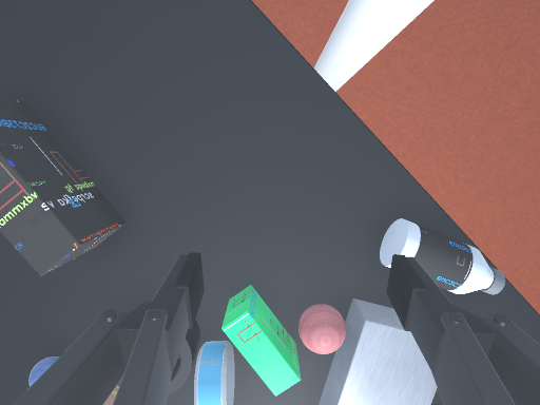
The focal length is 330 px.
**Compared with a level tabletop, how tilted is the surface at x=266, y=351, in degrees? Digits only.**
0

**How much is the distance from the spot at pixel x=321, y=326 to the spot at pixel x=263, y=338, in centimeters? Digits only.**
6.9

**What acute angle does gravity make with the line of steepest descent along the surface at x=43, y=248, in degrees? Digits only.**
90

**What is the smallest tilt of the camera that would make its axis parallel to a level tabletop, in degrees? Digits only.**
81

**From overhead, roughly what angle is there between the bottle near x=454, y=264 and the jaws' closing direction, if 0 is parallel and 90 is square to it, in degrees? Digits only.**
22

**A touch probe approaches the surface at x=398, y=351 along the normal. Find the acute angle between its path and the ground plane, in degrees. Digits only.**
90

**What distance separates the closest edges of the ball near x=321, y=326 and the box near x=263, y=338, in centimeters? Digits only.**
1.7

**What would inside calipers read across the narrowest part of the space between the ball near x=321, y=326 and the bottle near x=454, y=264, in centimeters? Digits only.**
7.8

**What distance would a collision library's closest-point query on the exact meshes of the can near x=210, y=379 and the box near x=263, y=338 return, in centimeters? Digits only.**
2.2

